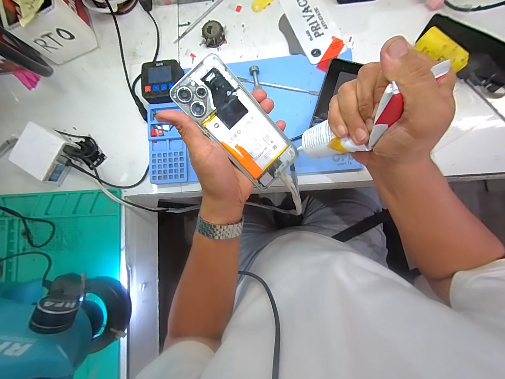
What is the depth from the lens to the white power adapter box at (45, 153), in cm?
41.9
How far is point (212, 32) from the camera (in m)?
0.405
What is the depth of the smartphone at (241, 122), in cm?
27.6
